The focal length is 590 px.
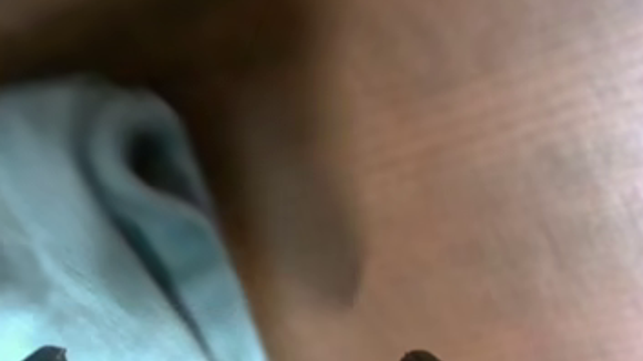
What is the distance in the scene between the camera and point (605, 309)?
110 millimetres

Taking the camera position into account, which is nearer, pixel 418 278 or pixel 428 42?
pixel 428 42

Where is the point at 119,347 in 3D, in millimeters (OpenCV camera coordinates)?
(-41, 34, 117)

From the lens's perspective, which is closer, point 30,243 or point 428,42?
point 428,42

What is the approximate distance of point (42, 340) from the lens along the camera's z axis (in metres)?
0.12

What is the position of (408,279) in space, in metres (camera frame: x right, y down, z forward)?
(0.015, 0.018, 0.110)

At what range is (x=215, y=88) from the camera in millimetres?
92

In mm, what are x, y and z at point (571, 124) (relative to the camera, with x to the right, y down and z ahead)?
(36, -8, 92)

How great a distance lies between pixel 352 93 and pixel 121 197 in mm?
44

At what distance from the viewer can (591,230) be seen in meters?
0.10

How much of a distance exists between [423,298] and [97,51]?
7.2 cm

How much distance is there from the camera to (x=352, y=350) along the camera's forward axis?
0.396ft

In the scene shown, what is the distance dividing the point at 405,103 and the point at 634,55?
0.03m

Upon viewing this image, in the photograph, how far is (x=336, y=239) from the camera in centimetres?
10.6

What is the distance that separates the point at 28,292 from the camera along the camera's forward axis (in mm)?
114

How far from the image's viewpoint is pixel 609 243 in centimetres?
10.2

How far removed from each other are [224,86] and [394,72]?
26 millimetres

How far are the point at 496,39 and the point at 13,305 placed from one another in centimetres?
10.4

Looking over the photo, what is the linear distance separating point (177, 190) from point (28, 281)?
0.134 feet

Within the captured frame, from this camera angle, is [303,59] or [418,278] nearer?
[303,59]

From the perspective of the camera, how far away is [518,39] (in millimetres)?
85
